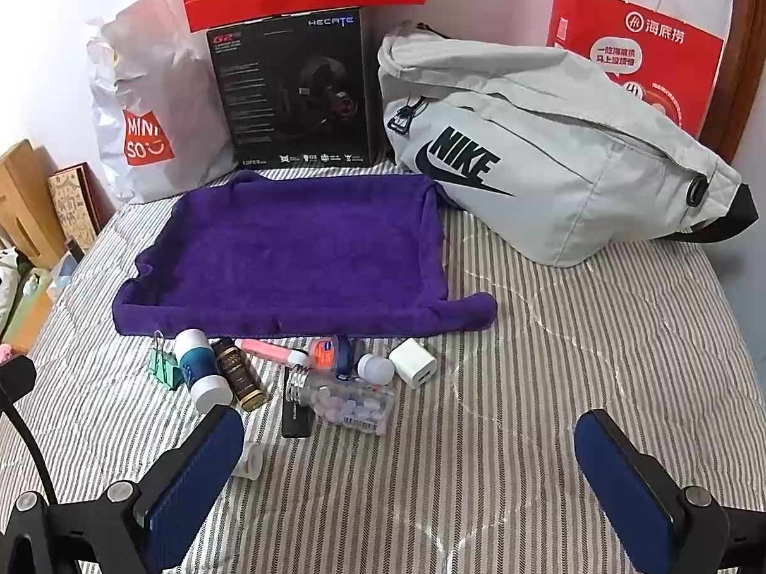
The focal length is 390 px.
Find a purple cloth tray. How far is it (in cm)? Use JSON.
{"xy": [252, 254], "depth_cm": 41.5}
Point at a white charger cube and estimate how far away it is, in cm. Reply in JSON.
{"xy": [410, 360], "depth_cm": 30.5}
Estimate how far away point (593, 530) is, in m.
0.23
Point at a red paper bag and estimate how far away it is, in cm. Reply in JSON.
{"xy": [656, 55], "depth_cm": 34.3}
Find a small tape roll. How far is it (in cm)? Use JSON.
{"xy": [249, 468], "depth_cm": 26.1}
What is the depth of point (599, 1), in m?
0.31
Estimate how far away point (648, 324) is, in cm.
34.9
